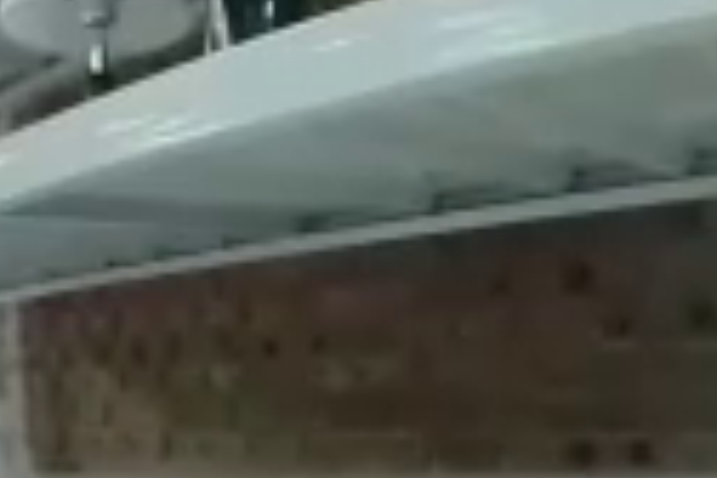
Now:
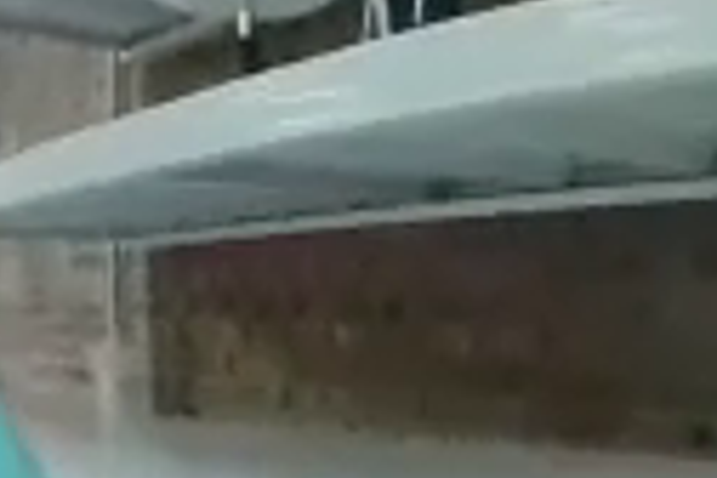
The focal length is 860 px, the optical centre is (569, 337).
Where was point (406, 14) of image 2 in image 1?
[250, 24]
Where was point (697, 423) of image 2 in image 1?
[575, 439]
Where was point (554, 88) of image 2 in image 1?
[381, 88]
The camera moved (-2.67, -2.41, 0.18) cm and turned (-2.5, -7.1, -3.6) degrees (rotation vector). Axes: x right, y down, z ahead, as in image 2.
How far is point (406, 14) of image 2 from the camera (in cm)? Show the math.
In image 1: (250, 24)
Lens distortion: too large to triangulate
Estimated depth: about 63.0 cm
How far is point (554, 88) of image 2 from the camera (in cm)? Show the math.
In image 1: (381, 88)
Lens distortion: too large to triangulate
Estimated depth: about 42.6 cm
